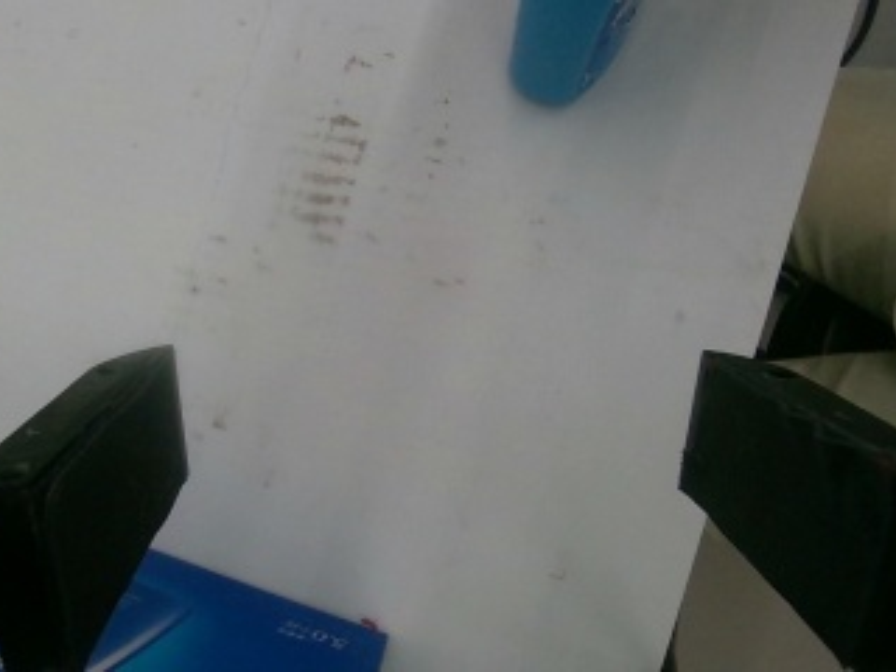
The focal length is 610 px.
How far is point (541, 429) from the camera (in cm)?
31.3
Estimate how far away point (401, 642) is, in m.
0.316
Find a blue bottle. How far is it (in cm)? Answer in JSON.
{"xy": [572, 32], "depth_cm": 25.7}
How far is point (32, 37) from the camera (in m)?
0.367
